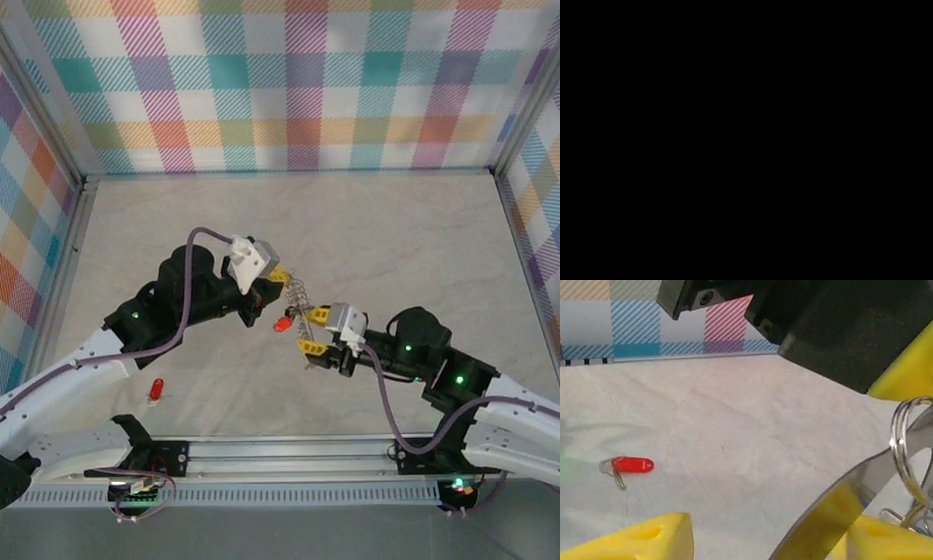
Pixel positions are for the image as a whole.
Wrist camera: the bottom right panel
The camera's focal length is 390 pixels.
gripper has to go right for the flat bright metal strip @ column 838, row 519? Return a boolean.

true

